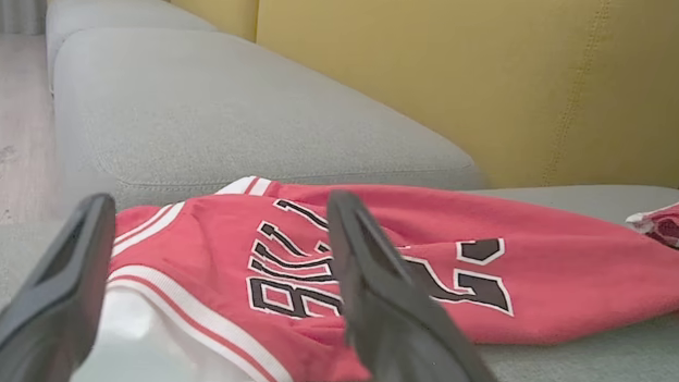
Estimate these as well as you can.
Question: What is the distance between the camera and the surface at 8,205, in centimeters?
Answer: Approximately 109.0 cm.

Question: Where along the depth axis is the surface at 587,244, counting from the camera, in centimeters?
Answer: Approximately 37.9 cm.

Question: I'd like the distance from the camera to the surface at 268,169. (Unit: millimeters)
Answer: Approximately 640 mm.

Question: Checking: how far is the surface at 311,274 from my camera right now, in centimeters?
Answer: Approximately 33.6 cm.

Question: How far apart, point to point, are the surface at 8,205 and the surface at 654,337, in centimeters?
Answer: Approximately 118.7 cm.

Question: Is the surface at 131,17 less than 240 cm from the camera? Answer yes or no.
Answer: Yes.

